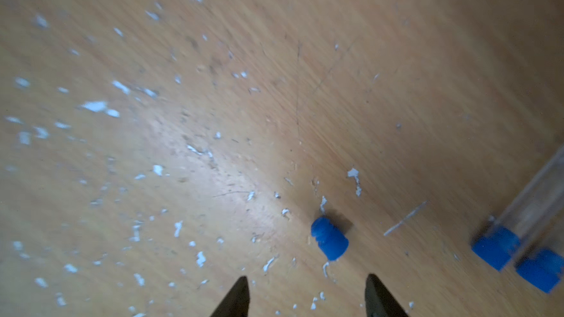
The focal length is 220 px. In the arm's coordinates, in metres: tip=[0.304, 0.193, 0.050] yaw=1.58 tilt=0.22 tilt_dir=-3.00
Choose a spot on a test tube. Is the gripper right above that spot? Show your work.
Test tube: pixel (547, 200)
Spot straight below the gripper: (304, 236)
Error right in the image ≈ 0.134 m
Error up in the image ≈ 0.027 m
Image right, in the arm's axes = (cos(yaw), sin(yaw)) = (cos(1.58), sin(1.58)) = (-0.009, 1.000)
Image up, in the arm's axes = (-sin(yaw), cos(yaw)) = (-1.000, -0.009)
Move = error right × image right + error up × image up = 0.134 × (-0.009, 1.000) + 0.027 × (-1.000, -0.009) = (-0.028, 0.134) m
Goal = tip + move = (0.304, 0.193) + (-0.028, 0.134) = (0.276, 0.327) m
Length of the move = √((-0.028)² + 0.134²) = 0.137 m
Lined up (within 0.02 m)? 0.137 ≥ 0.02, so no
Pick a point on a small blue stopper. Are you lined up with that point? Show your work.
Small blue stopper: pixel (495, 247)
Spot straight below the gripper: (304, 236)
Error right in the image ≈ 0.107 m
Error up in the image ≈ 0.002 m
Image right, in the arm's axes = (cos(yaw), sin(yaw)) = (cos(1.58), sin(1.58)) = (-0.009, 1.000)
Image up, in the arm's axes = (-sin(yaw), cos(yaw)) = (-1.000, -0.009)
Move = error right × image right + error up × image up = 0.107 × (-0.009, 1.000) + 0.002 × (-1.000, -0.009) = (-0.003, 0.107) m
Goal = tip + move = (0.304, 0.193) + (-0.003, 0.107) = (0.301, 0.300) m
Length of the move = √((-0.003)² + 0.107²) = 0.107 m
Lined up (within 0.02 m)? 0.107 ≥ 0.02, so no
